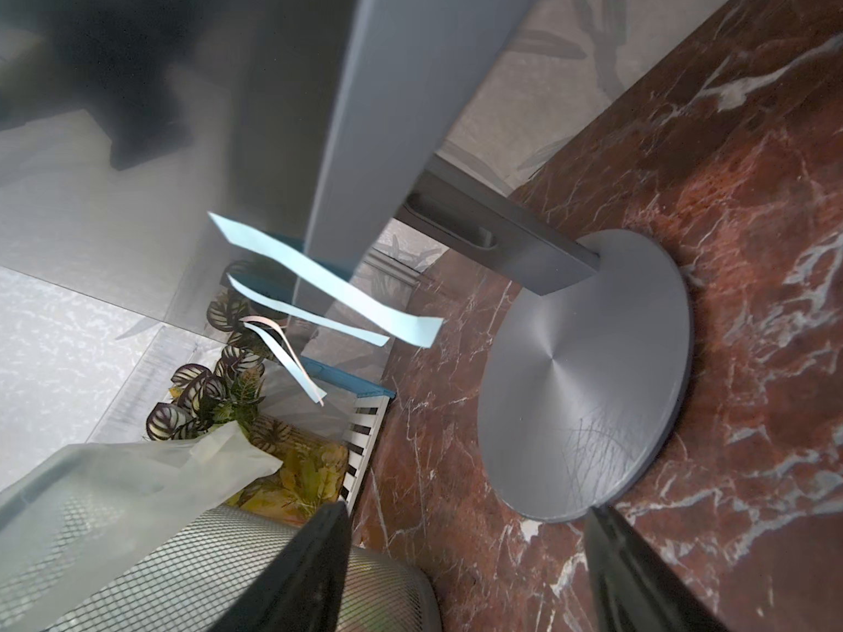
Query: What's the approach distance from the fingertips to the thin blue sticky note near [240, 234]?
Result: 52 mm
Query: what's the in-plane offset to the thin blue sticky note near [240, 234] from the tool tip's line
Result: 73 mm to the left, 54 mm up
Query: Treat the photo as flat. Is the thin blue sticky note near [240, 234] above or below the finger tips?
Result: above
